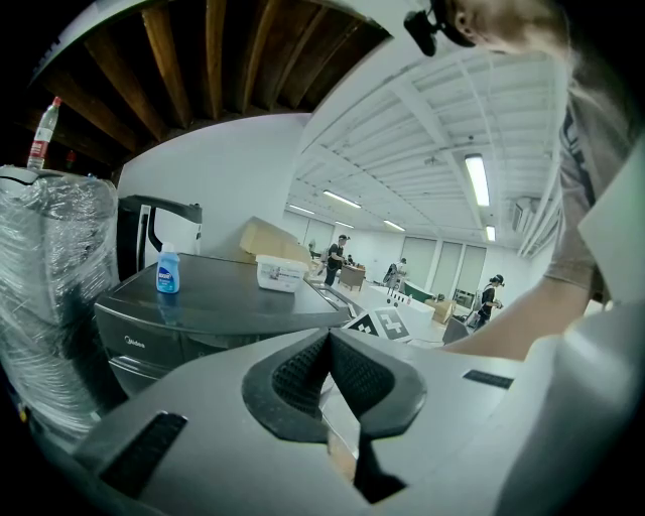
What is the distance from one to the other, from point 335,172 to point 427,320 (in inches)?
146.37

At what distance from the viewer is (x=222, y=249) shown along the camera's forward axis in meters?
1.357

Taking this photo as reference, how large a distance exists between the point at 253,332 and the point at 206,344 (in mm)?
87

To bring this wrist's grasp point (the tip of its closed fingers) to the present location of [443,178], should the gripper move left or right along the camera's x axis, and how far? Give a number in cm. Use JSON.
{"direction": "right", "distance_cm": 201.4}

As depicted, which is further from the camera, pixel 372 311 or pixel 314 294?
pixel 314 294

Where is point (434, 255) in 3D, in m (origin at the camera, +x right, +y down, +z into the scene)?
(3.833, -0.007, 4.644)

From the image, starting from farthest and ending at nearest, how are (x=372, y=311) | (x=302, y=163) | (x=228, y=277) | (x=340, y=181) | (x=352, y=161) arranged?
(x=340, y=181) > (x=302, y=163) > (x=352, y=161) > (x=228, y=277) > (x=372, y=311)

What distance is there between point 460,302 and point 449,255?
170.4cm

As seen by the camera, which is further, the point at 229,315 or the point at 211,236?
the point at 211,236

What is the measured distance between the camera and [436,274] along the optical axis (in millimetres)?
4708

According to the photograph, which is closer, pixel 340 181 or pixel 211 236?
pixel 211 236

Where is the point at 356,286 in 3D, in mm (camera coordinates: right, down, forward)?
(1049, 1051, 5009)

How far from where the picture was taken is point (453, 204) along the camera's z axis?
2674 mm

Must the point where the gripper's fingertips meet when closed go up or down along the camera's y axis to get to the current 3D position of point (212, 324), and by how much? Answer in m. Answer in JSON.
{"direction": "down", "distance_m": 0.069}

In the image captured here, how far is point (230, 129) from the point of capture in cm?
107.9

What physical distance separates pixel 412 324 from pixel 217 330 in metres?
3.258

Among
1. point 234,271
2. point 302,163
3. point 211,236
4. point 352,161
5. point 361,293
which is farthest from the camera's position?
point 361,293

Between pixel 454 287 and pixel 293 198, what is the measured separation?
670.2 centimetres

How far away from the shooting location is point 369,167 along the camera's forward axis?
101.81 inches

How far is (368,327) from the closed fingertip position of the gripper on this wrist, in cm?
12.1

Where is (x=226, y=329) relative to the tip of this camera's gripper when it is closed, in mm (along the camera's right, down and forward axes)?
(-182, 76, 114)

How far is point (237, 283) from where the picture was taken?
1.415 ft

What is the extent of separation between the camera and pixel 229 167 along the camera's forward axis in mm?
1209

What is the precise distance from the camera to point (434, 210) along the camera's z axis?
3.390 metres

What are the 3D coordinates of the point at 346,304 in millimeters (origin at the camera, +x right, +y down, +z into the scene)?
(187, 440, 1312)

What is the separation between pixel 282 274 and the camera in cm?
45.5

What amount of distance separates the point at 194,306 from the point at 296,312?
0.760 ft
